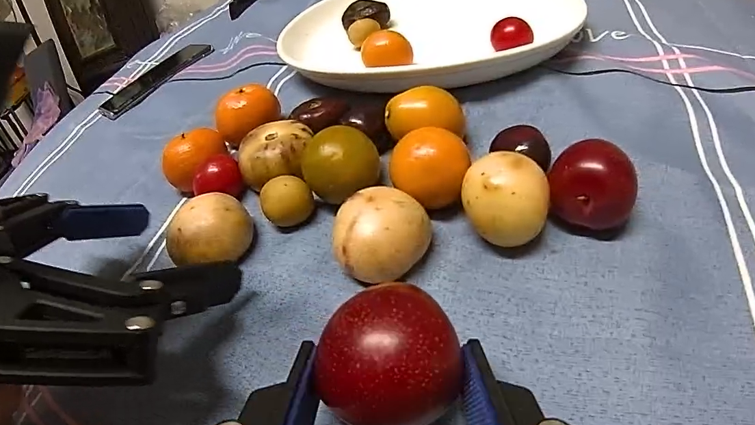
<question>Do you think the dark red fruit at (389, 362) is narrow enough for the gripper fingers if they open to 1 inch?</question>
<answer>No.</answer>
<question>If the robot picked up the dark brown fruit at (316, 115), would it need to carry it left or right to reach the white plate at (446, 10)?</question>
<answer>right</answer>
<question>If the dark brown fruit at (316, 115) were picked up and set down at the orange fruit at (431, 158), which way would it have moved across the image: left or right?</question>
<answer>right</answer>
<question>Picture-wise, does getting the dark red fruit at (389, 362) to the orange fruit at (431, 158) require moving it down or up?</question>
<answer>up</answer>
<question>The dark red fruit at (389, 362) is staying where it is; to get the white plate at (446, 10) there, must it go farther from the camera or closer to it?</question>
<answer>closer</answer>
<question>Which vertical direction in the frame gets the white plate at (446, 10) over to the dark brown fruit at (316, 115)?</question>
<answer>down</answer>
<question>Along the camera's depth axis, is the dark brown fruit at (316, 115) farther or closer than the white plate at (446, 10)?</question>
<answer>closer</answer>
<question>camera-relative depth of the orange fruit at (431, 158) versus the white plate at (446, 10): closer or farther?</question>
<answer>closer</answer>
